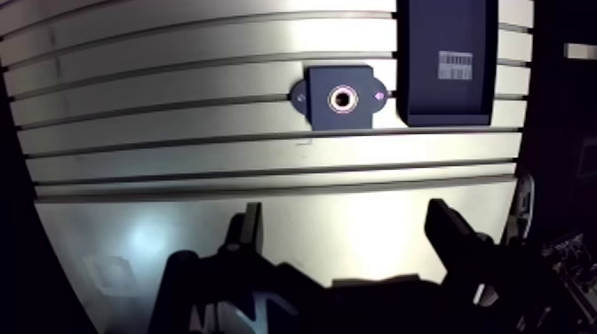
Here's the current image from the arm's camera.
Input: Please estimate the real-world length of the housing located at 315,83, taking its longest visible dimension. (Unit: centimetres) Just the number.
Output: 12.5
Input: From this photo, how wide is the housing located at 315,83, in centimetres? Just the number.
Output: 7.7
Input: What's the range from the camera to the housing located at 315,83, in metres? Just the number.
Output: 0.379
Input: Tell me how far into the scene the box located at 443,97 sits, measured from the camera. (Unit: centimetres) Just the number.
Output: 40.1
